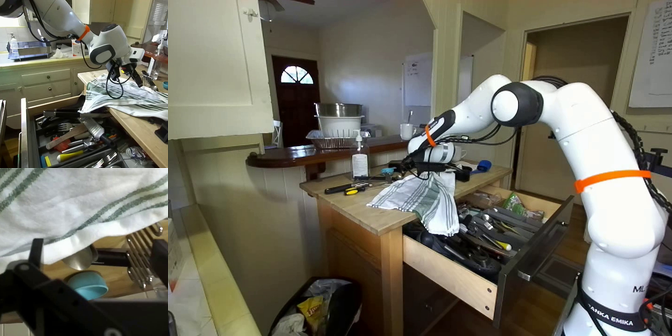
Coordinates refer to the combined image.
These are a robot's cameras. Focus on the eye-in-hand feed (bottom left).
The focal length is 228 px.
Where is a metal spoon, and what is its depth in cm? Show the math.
Pixel: (79, 260)
Endpoints: (69, 266), (97, 252)
Apparent span = sqrt((97 - 69)^2 + (266 - 252)^2) = 31 px
Real span ≈ 3.8 cm
Depth = focal length * real span / apparent span = 228 * 3.8 / 31 = 27.9 cm
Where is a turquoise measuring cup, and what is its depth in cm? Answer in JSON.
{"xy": [86, 284], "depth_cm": 35.5}
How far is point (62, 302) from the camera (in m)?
0.086
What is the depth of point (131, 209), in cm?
22.0
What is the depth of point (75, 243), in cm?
23.2
